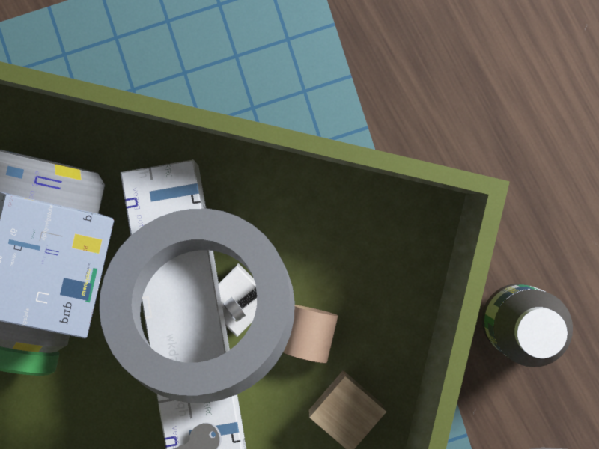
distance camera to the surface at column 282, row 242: 43 inches
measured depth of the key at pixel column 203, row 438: 39 inches
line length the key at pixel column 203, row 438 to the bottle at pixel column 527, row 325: 8 inches
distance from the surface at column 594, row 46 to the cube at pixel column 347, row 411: 12 inches
